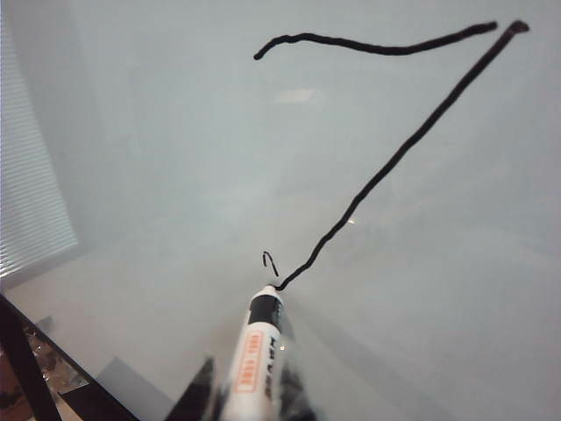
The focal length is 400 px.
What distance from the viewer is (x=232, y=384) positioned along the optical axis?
0.099 meters
